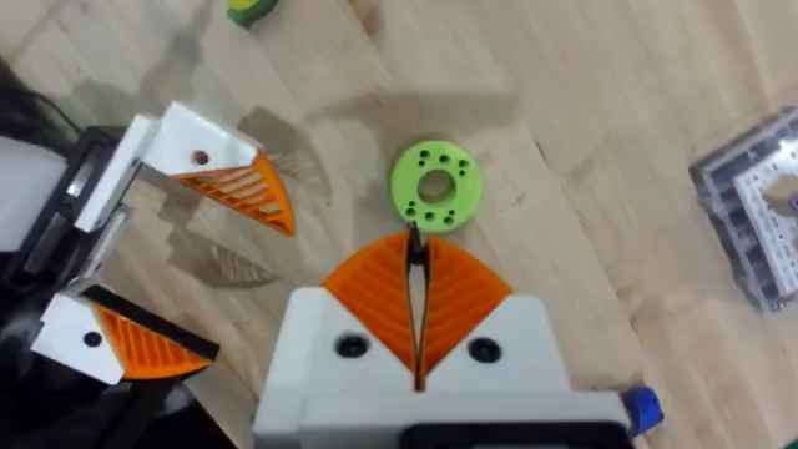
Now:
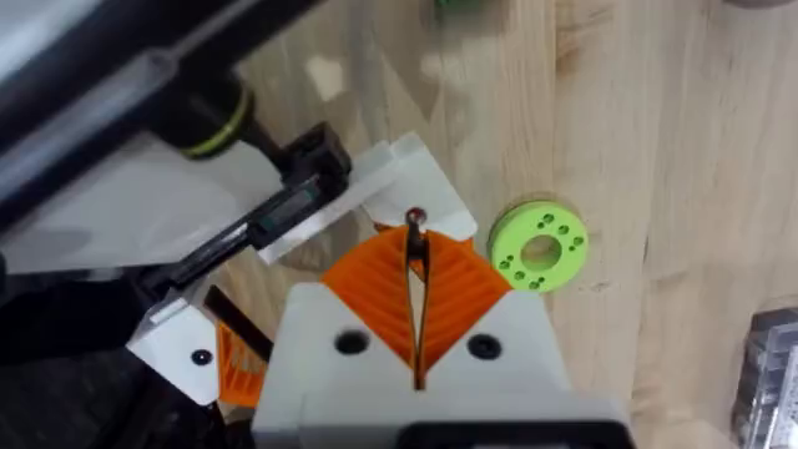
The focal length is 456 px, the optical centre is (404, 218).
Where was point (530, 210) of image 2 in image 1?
[408, 153]
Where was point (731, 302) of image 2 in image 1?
[656, 165]
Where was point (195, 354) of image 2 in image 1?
[86, 338]
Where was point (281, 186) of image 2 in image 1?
[66, 166]
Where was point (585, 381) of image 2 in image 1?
[560, 298]
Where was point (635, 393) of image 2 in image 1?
[619, 293]
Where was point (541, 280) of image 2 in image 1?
[452, 212]
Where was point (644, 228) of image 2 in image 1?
[525, 130]
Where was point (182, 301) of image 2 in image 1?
[52, 295]
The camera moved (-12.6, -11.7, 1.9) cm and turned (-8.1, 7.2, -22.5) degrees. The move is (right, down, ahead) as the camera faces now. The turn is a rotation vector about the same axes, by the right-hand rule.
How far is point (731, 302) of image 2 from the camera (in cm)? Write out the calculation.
Same point in image 1: (656, 165)
Lens distortion: small
With the camera's turn undone = (656, 165) rotated by (8.1, -7.2, 22.5) degrees = (602, 191)
Parallax in x = 602 - 731 = -129 px
Pixels from centre = 602 - 404 = 198 px
Depth = (focal length * move right - pixels from centre * move ahead) / parallax = (456 * (-12.6) - 198 * 1.9) / (-129) = (-5745.6 - 376.2) / (-129) = -6121.8 / (-129) = 47.5 cm
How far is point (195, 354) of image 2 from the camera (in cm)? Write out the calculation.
Same point in image 1: (86, 338)
Lens distortion: small
With the camera's turn undone = (86, 338) rotated by (8.1, -7.2, 22.5) degrees = (-16, 128)
Parallax in y = 128 - 354 = -226 px
Pixels from centre = 128 - 218 = -90 px
Depth = (focal length * move down - pixels from centre * move ahead) / parallax = (456 * (-11.7) - (-90) * 1.9) / (-226) = (-5335.2 - (-171)) / (-226) = -5164.2 / (-226) = 22.9 cm
